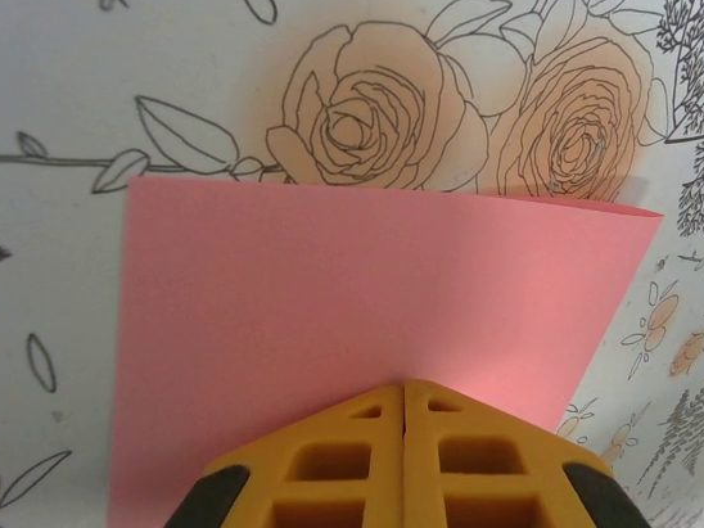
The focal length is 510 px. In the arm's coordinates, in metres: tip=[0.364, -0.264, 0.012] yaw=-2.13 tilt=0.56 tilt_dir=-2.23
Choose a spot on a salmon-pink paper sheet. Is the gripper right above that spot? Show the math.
Salmon-pink paper sheet: at (278, 302)
Spot straight below the gripper: (399, 402)
Gap right in the picture ~ -0.019 m
Gap up in the picture ~ 0.033 m
Picture right, in the arm's axes = (cos(yaw), sin(yaw)) = (cos(-2.13), sin(-2.13)) = (-0.531, -0.848)
Picture up, in the arm's axes = (-sin(yaw), cos(yaw)) = (0.848, -0.531)
Move = gap right * picture right + gap up * picture up = -0.019 * (-0.531, -0.848) + 0.033 * (0.848, -0.531) = (0.038, -0.001) m
Target = tip + move = (0.364, -0.264) + (0.038, -0.001) = (0.402, -0.265) m
Length of the move = sqrt(0.038**2 + (-0.001)**2) = 0.038 m
Lined up (within 0.02 m)? 0.038 >= 0.02, so no
